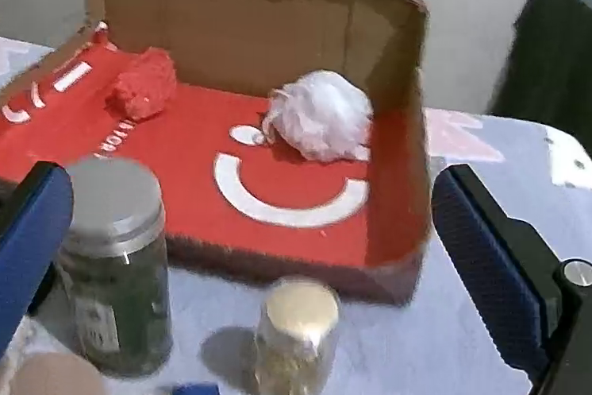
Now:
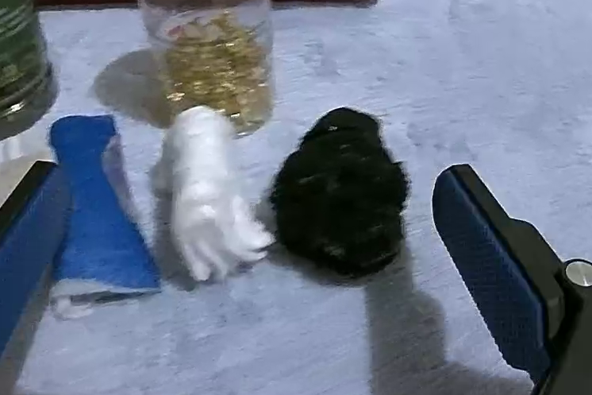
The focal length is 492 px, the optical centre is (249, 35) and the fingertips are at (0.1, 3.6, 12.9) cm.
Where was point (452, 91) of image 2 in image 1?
out of view
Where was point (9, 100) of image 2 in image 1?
[143, 361]
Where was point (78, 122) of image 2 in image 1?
[197, 392]
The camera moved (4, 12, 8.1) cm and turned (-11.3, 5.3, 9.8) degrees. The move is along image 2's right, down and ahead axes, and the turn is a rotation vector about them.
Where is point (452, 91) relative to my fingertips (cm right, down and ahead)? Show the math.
Same point in image 1: out of view, so can't triangulate
Depth: about 18.0 cm
Right of the camera: about 8.0 cm
Down from the camera: about 2.2 cm
From the fingertips = (right, down, depth) - fingertips = (8.0, 2.2, 18.0) - (0.1, 3.6, 12.9) = (7.9, -1.4, 5.1) cm
Would the fingertips close on that exact spot? no
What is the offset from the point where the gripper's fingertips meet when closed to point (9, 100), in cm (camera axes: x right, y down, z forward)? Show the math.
Same point in image 1: (143, 361)
Lens distortion: too large to triangulate
Depth: about 17.0 cm
Right of the camera: about -9.1 cm
Down from the camera: about 2.5 cm
From the fingertips = (right, down, depth) - fingertips = (-9.1, 2.5, 17.0) - (0.1, 3.6, 12.9) = (-9.2, -1.1, 4.1) cm
Would the fingertips close on that exact spot? no
